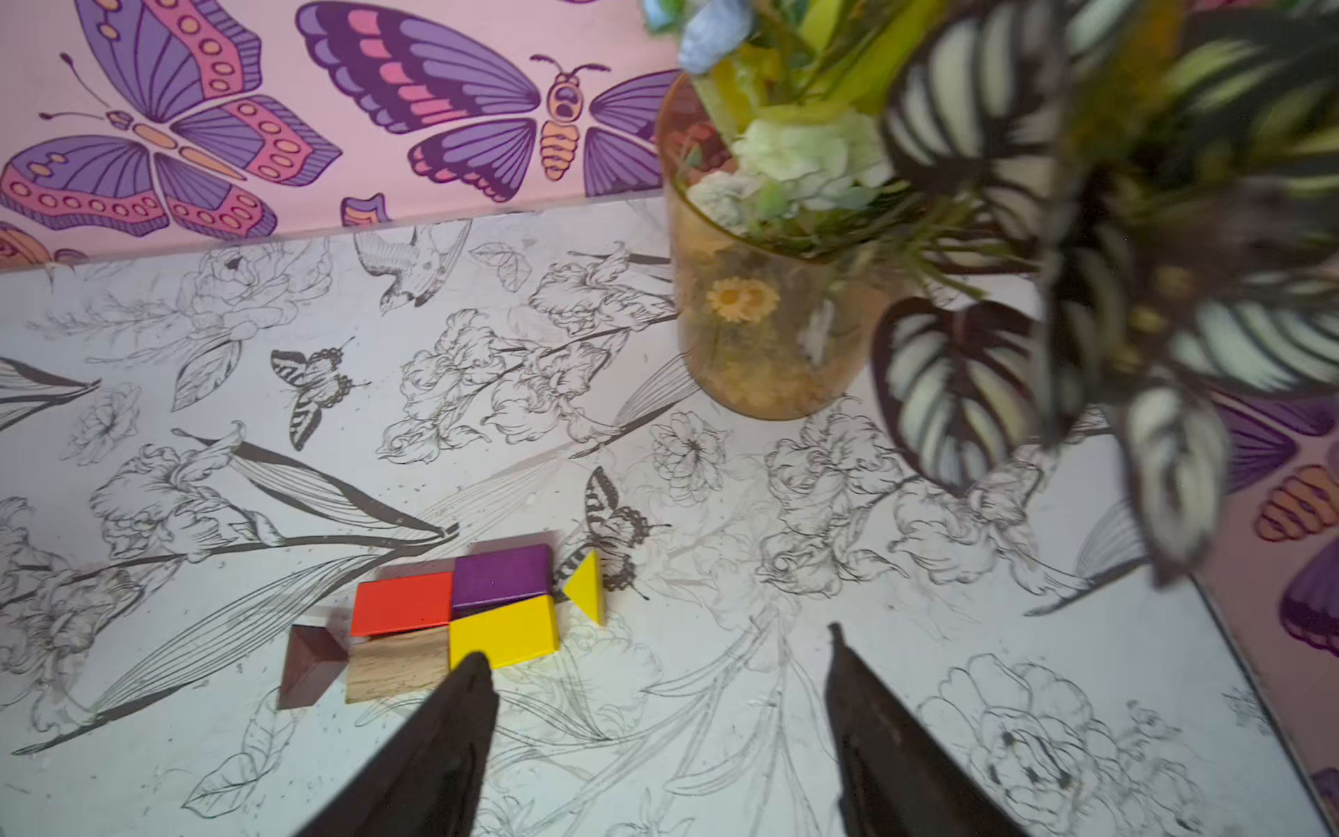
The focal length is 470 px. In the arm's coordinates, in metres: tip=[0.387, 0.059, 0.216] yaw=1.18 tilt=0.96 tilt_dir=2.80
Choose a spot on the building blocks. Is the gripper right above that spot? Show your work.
Building blocks: at (402, 601)
Going straight down, the gripper lands at: (684, 682)
Gap right in the picture: about -0.174 m
Gap up in the picture: about 0.040 m
Picture right, in the arm's axes = (cos(yaw), sin(yaw)) = (cos(1.18), sin(1.18)) = (0.381, 0.925)
Picture up, in the arm's axes = (-sin(yaw), cos(yaw)) = (-0.925, 0.381)
Move = gap right * picture right + gap up * picture up = -0.174 * (0.381, 0.925) + 0.040 * (-0.925, 0.381) = (-0.103, -0.146) m
New position = tip + move = (0.387, 0.059) + (-0.103, -0.146) = (0.284, -0.087) m
Length of the move = sqrt((-0.103)^2 + (-0.146)^2) = 0.179 m
Lined up (within 0.02 m)? 0.179 >= 0.02, so no
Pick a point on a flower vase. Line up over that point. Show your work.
Flower vase: at (761, 340)
Going straight down, the gripper lands at: (684, 682)
Gap right in the picture: about 0.048 m
Gap up in the picture: about 0.161 m
Picture right, in the arm's axes = (cos(yaw), sin(yaw)) = (cos(1.18), sin(1.18)) = (0.381, 0.925)
Picture up, in the arm's axes = (-sin(yaw), cos(yaw)) = (-0.925, 0.381)
Move = gap right * picture right + gap up * picture up = 0.048 * (0.381, 0.925) + 0.161 * (-0.925, 0.381) = (-0.131, 0.106) m
New position = tip + move = (0.387, 0.059) + (-0.131, 0.106) = (0.256, 0.165) m
Length of the move = sqrt((-0.131)^2 + 0.106^2) = 0.169 m
Lined up to begin with (within 0.02 m)? 0.169 >= 0.02, so no
